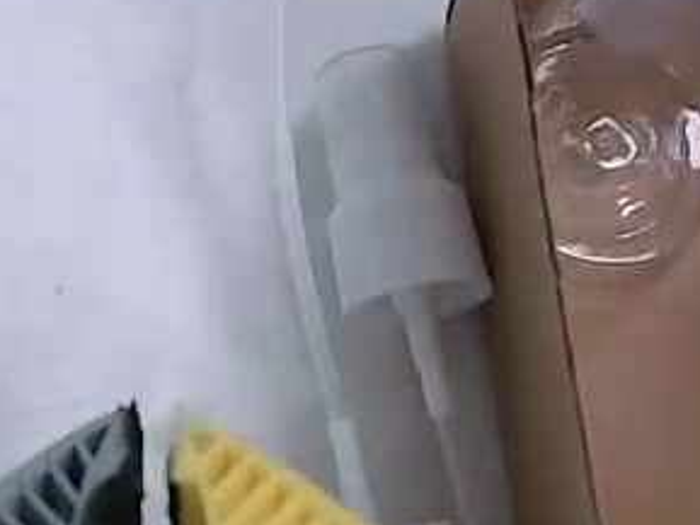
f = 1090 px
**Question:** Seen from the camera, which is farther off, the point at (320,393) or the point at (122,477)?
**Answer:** The point at (320,393) is the more distant one.

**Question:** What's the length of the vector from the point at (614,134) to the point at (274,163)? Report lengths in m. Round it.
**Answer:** I'd say 0.06 m.

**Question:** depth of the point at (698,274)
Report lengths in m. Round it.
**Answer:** That's 0.19 m.

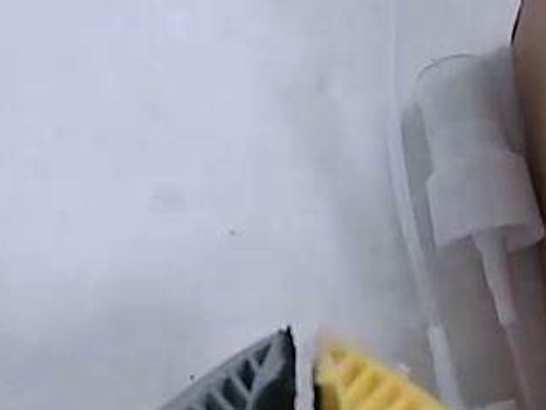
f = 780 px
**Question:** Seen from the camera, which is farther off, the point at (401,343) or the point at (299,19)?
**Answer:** The point at (299,19) is the more distant one.

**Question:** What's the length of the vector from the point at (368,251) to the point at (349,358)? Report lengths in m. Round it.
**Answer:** I'd say 0.05 m.

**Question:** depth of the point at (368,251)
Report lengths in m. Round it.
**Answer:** That's 0.17 m.

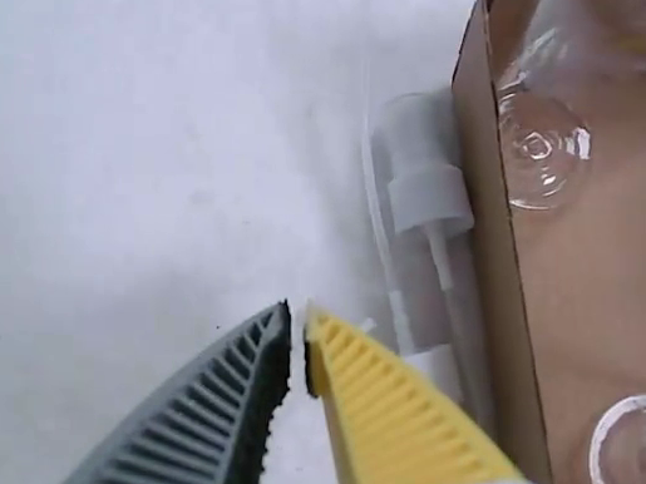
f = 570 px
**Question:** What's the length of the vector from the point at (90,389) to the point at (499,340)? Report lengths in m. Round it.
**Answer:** I'd say 0.12 m.

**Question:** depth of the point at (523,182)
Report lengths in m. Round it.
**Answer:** That's 0.18 m.

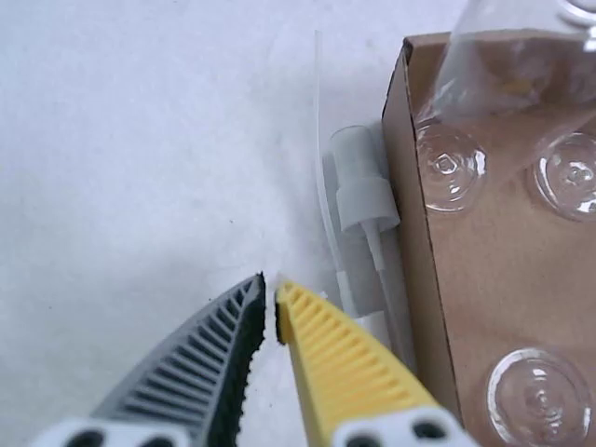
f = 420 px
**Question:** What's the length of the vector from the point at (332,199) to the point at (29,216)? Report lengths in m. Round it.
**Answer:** I'd say 0.13 m.

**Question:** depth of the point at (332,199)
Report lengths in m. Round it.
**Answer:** That's 0.18 m.

